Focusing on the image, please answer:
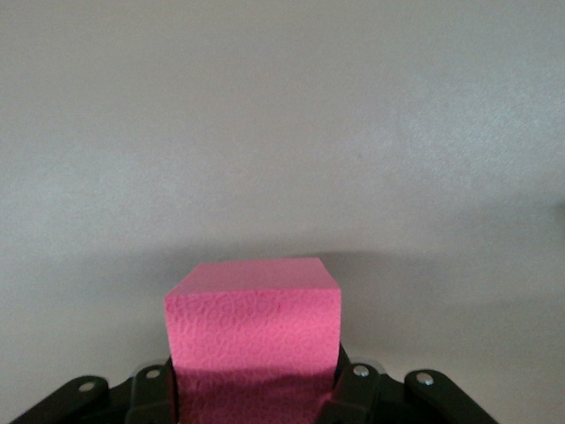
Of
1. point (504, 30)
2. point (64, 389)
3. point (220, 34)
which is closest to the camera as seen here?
point (64, 389)

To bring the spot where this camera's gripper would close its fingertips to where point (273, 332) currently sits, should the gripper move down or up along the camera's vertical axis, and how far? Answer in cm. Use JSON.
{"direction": "up", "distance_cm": 2.1}

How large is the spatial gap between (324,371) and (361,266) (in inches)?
4.16

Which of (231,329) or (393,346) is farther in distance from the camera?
(393,346)

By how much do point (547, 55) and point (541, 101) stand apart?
1.02 inches

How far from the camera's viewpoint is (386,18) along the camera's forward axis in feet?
0.68

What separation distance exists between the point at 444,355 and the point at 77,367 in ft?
0.83

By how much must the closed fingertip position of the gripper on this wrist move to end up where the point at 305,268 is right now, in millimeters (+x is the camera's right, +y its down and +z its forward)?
(20, -36, -13)

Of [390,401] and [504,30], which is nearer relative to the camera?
[390,401]

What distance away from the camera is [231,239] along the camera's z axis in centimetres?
22.6

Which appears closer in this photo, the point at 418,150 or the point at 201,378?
the point at 201,378

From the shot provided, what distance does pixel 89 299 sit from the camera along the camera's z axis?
245mm

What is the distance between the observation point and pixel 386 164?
0.21m

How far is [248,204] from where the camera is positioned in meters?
0.22

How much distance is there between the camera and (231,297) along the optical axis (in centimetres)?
10.9

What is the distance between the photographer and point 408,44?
0.20 meters

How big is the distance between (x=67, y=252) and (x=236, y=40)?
0.19 m

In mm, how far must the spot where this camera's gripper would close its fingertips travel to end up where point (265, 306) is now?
62

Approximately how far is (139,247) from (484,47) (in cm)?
25.2

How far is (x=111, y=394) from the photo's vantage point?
0.355ft

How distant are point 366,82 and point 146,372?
7.53 inches

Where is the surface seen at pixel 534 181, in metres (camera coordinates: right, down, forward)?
(0.144, -0.018, 0.195)

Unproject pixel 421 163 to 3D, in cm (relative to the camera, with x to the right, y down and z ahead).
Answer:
(8.2, -3.0, 20.5)

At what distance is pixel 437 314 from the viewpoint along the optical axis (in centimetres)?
20.5

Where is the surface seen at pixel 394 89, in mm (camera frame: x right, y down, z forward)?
(67, -75, 207)

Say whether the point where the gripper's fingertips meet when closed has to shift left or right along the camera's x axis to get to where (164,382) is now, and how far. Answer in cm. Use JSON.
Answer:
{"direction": "left", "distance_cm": 2.8}

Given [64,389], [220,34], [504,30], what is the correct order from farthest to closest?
[220,34]
[504,30]
[64,389]
